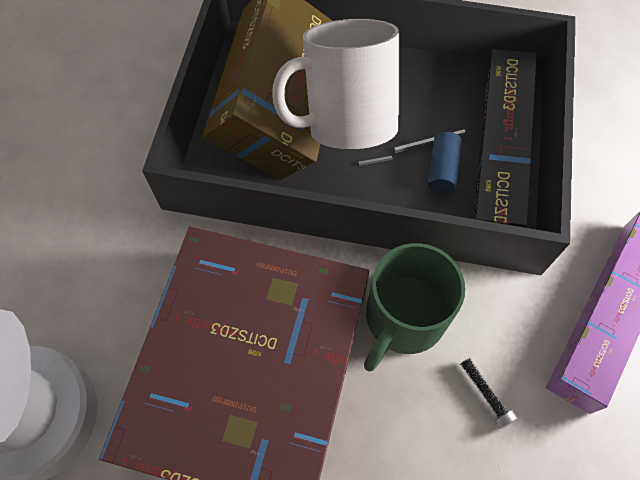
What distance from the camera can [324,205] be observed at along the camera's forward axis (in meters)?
0.547

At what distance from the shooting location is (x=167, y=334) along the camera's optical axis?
503mm

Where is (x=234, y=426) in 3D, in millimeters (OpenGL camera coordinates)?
(-66, -143, -473)

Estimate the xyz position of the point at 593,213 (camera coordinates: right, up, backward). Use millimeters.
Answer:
(276, 27, -622)

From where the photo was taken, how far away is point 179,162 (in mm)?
628

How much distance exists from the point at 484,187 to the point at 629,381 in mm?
217

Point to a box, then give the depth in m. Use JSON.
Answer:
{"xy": [240, 364], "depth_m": 0.493}

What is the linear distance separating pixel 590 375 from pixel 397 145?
29.1cm

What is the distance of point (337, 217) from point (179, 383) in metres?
0.200

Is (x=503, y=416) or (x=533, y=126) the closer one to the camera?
(x=503, y=416)

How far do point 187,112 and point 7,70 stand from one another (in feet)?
0.776

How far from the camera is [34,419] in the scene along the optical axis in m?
0.473

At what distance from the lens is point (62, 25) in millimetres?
723

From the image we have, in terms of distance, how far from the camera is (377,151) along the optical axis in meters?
0.648

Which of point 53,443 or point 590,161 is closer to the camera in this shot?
point 53,443

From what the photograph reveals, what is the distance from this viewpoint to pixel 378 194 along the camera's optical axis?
627mm

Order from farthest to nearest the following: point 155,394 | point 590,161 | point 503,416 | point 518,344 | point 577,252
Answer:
point 590,161 → point 577,252 → point 518,344 → point 503,416 → point 155,394

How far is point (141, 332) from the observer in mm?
569
